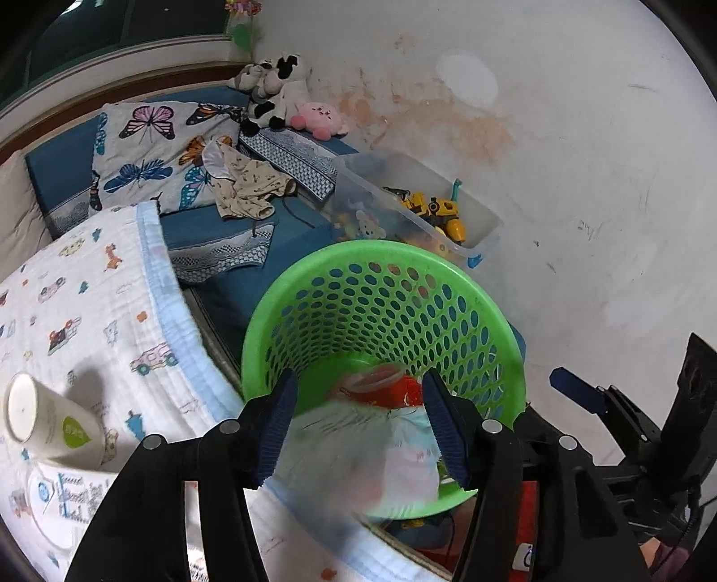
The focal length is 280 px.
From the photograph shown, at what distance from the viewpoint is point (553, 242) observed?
2.070 ft

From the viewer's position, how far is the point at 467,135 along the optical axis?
2.137 feet

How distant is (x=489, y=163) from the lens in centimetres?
65.4

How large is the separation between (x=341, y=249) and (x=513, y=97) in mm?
704

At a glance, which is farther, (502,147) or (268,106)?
(268,106)

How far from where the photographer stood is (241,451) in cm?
6.6

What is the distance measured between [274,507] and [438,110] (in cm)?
94.5

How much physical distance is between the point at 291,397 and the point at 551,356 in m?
0.969

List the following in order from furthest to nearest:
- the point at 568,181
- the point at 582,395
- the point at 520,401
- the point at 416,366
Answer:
the point at 568,181 → the point at 416,366 → the point at 520,401 → the point at 582,395

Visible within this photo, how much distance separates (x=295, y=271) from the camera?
0.247m

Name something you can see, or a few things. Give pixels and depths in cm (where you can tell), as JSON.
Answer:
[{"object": "white paper cup", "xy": [44, 425]}, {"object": "blurred plastic bag", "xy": [371, 457]}, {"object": "cartoon-print blanket", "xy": [89, 304]}, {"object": "red printed cup", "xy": [385, 385], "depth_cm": 35.2}, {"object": "green perforated basket", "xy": [381, 255], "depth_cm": 29.6}, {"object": "printed wrapper", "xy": [67, 496]}]

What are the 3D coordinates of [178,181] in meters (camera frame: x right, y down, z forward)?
(-0.591, -0.405, 0.704)

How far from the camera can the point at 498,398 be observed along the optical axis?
25.7 cm

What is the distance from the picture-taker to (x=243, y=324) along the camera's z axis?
22.73 inches

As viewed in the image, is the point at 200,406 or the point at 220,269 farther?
the point at 220,269

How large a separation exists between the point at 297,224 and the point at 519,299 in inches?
29.53

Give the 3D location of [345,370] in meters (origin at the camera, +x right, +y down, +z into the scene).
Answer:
(-0.021, 0.111, 0.451)

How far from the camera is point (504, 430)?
0.231 feet
